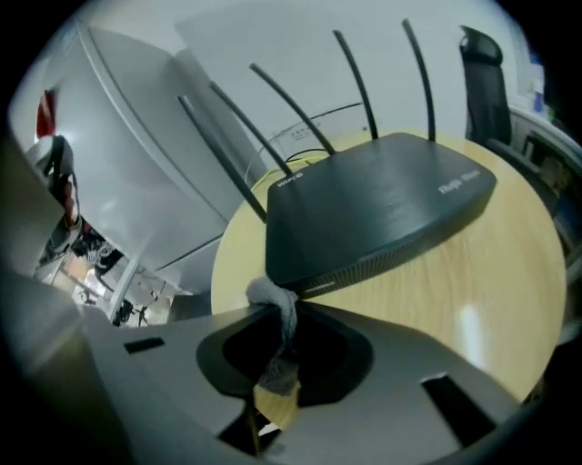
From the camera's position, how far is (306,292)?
108mm

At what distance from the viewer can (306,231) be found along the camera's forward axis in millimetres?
119

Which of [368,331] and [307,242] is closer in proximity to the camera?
[368,331]

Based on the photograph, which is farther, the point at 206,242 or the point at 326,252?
the point at 206,242

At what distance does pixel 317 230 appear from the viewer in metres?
0.11

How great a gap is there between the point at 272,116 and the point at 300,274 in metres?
0.52

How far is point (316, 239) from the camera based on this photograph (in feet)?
0.36

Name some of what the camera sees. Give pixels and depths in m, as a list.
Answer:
- small grey cloth (266, 293): 0.099 m

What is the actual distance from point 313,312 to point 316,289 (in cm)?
2.6

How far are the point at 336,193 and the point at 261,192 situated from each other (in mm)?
250

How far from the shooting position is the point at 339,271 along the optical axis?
87 mm

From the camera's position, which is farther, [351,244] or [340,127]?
[340,127]

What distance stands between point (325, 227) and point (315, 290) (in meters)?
0.05

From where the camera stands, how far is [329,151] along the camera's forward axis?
20.5 cm

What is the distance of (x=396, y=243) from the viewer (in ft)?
0.26

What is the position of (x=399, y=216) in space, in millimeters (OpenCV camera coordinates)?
(82, -12, 88)

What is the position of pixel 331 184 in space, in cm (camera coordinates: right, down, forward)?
(4.5, -5.3, 14.6)

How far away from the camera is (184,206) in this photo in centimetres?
27.4
